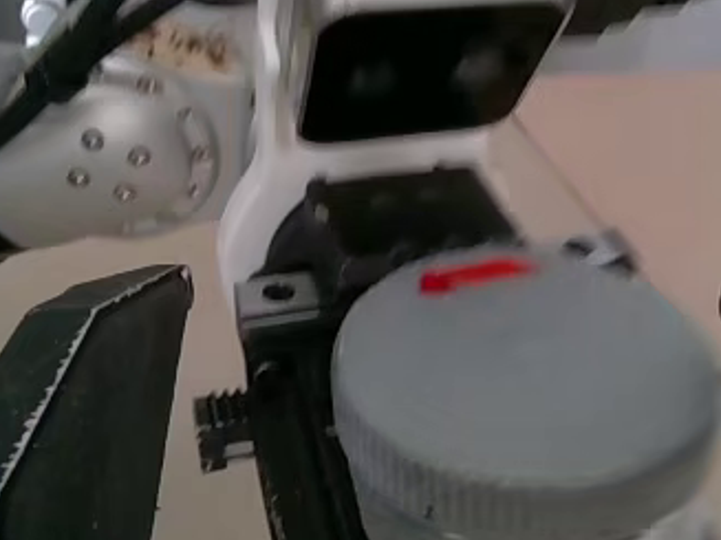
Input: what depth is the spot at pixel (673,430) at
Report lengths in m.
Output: It's roughly 0.095 meters from the lens.
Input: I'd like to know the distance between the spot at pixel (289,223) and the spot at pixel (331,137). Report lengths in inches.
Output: It comes to 1.0 inches.
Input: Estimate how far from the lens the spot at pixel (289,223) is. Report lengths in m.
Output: Roughly 0.168 meters.
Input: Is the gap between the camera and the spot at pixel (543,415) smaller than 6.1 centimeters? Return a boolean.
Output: False
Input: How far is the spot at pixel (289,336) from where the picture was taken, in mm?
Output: Its depth is about 146 millimeters.
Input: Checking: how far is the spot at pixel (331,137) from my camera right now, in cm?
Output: Close to 14.8 centimeters.
